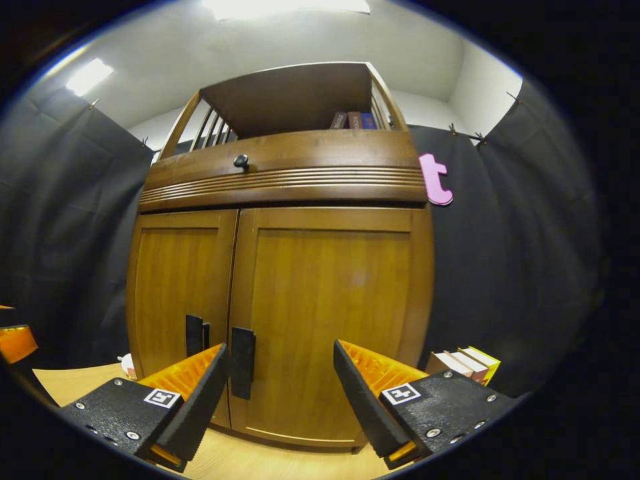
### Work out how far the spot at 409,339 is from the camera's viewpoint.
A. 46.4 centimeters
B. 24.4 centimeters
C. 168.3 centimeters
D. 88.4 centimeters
B

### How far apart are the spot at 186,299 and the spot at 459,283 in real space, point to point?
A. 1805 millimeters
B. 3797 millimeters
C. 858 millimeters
C

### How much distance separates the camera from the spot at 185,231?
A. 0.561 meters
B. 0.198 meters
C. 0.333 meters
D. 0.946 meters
C

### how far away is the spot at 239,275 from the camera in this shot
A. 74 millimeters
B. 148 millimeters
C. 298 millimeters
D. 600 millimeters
C

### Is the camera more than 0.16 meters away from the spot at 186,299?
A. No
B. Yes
B

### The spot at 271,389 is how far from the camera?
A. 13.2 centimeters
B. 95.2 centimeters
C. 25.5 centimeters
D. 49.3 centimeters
C

